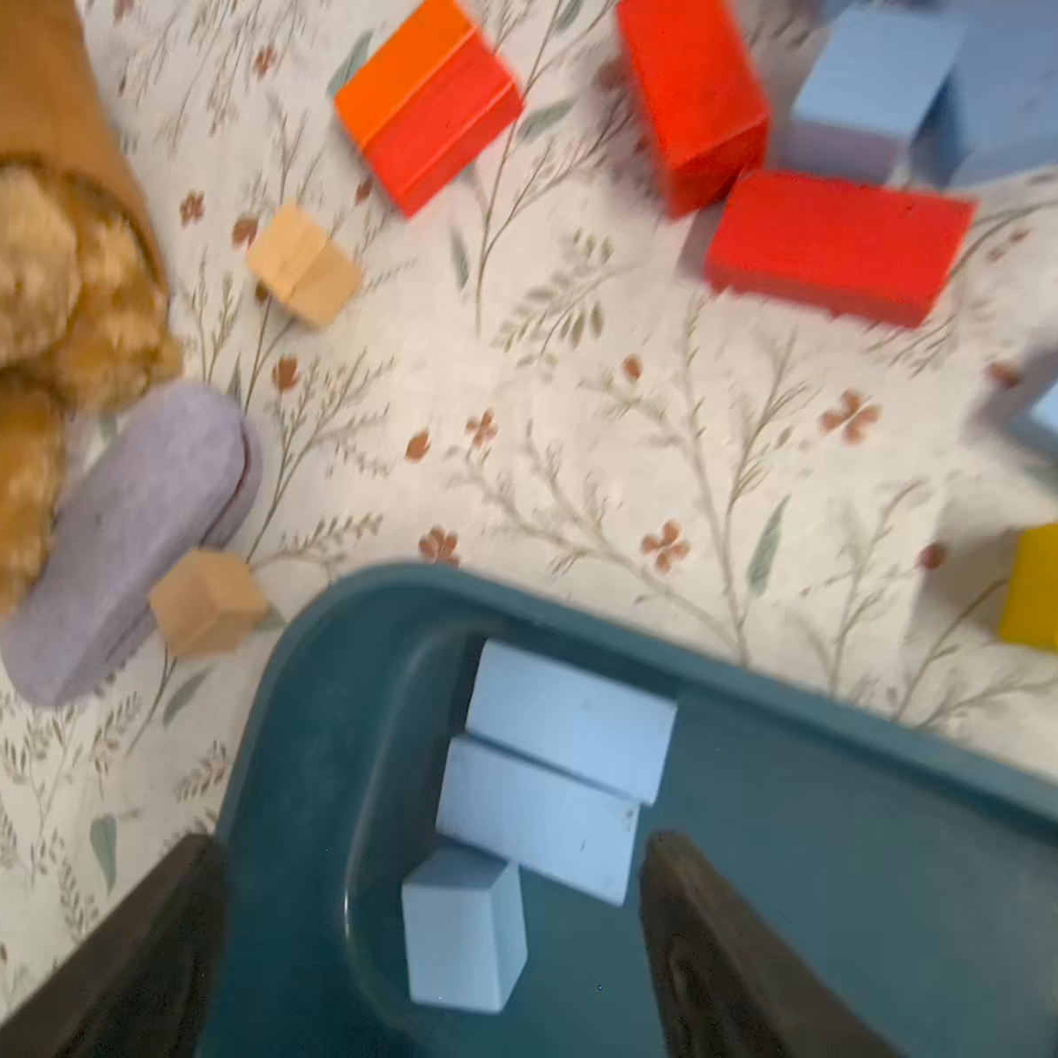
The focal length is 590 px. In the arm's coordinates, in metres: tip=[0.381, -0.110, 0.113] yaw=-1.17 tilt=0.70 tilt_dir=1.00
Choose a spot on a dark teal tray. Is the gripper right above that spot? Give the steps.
Dark teal tray: pixel (879, 825)
Going straight down, the gripper lands at: (581, 728)
Gap right in the picture ≈ 0.077 m
Gap up in the picture ≈ -0.018 m
Picture right, in the arm's axes = (cos(yaw), sin(yaw)) = (cos(-1.17), sin(-1.17)) = (0.390, -0.921)
Picture up, in the arm's axes = (-sin(yaw), cos(yaw)) = (0.921, 0.390)
Move = gap right × picture right + gap up × picture up = 0.077 × (0.390, -0.921) + (-0.018) × (0.921, 0.390) = (0.013, -0.078) m
New position = tip + move = (0.381, -0.110) + (0.013, -0.078) = (0.394, -0.188) m
Distance to move = √(0.013² + (-0.078)²) = 0.079 m
Lined up (within 0.02 m)? 0.079 ≥ 0.02, so no
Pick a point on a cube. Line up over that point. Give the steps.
Cube: pixel (462, 928)
Going straight down, the gripper lands at: (581, 728)
Gap right in the picture ≈ -0.028 m
Gap up in the picture ≈ -0.049 m
Picture right, in the arm's axes = (cos(yaw), sin(yaw)) = (cos(-1.17), sin(-1.17)) = (0.390, -0.921)
Picture up, in the arm's axes = (-sin(yaw), cos(yaw)) = (0.921, 0.390)
Move = gap right × picture right + gap up × picture up = -0.028 × (0.390, -0.921) + (-0.049) × (0.921, 0.390) = (-0.056, 0.007) m
New position = tip + move = (0.381, -0.110) + (-0.056, 0.007) = (0.325, -0.103) m
Distance to move = √((-0.056)² + 0.007²) = 0.056 m
Already lined up (within 0.02 m)? 0.056 ≥ 0.02, so no
